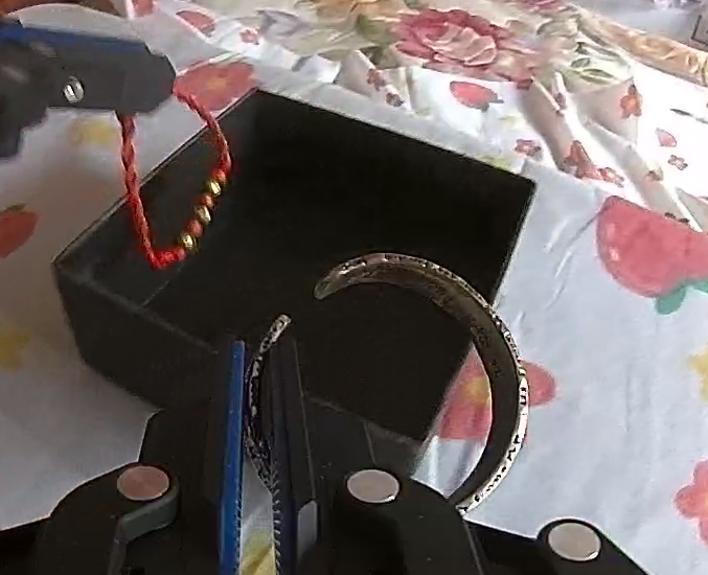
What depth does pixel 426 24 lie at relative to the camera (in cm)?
104.1

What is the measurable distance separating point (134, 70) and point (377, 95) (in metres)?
0.704

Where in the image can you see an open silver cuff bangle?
(488, 349)

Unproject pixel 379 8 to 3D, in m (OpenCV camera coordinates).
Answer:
(0.054, -0.481, 1.052)

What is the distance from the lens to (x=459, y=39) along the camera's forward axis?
102.3 centimetres

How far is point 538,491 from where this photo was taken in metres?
0.215

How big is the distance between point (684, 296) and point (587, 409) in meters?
0.092

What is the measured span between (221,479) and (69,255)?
133mm

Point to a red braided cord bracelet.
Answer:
(172,187)

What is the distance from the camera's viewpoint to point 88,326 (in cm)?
19.9

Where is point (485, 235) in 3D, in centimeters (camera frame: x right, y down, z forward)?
(5.3, -2.0, 25.3)

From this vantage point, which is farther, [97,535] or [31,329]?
[31,329]

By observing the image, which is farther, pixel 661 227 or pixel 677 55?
pixel 677 55

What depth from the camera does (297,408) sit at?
3.91 inches

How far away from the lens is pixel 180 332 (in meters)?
0.175

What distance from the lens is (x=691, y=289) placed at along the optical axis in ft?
0.949

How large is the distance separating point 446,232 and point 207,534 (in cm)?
20.1

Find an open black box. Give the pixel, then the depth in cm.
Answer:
(301, 255), 27.8 cm

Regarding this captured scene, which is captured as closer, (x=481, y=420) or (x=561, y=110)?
(x=481, y=420)

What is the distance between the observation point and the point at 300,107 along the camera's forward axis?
0.260 m
